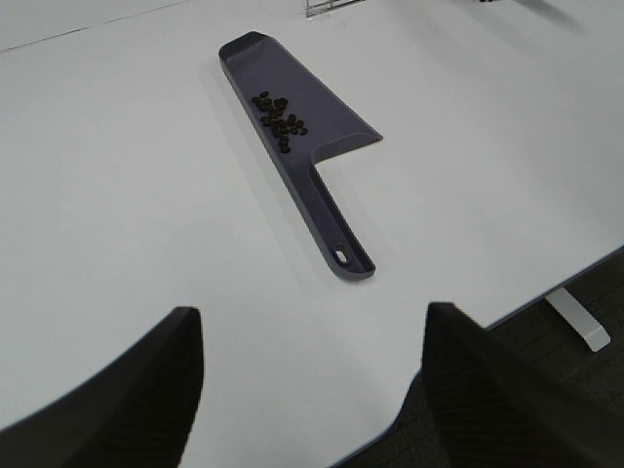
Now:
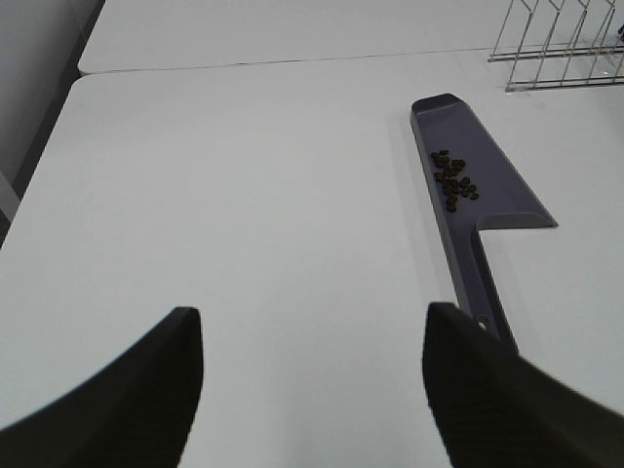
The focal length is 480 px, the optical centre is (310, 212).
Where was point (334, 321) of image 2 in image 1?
[199, 299]
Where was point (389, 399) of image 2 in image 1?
[272, 354]
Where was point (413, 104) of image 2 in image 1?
[220, 51]
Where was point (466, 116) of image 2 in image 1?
[276, 51]
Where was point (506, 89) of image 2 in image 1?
[307, 14]
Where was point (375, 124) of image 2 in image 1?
[187, 81]
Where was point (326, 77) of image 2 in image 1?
[118, 41]
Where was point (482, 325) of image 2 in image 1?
[340, 253]
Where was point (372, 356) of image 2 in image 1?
[246, 320]
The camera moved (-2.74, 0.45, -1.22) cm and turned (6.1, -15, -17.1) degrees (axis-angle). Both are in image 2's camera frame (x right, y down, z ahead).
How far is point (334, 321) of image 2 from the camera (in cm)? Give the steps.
In image 1: (199, 299)
Lens distortion: small
Without the rotation = (199, 299) rotated by (-6.1, 15, 17.1) degrees = (296, 331)
Disparity in x = 296 - 334 = -38 px
Pixels from centre = 296 - 310 = -14 px
Depth = (focal length · move right - pixels from centre · move ahead) / disparity = (480 · (-2.74) - (-14) · (-1.22)) / (-38) = (-1315.2 - 17.08) / (-38) = -1332.28 / (-38) = 35.1 cm
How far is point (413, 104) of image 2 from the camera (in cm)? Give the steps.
In image 1: (220, 51)
Lens distortion: small
Without the rotation = (220, 51) rotated by (-6.1, 15, 17.1) degrees = (388, 106)
Disparity in x = 388 - 413 = -25 px
Pixels from centre = 388 - 310 = 78 px
Depth = (focal length · move right - pixels from centre · move ahead) / disparity = (480 · (-2.74) - 78 · (-1.22)) / (-25) = (-1315.2 - (-95.16)) / (-25) = -1220.04 / (-25) = 48.8 cm
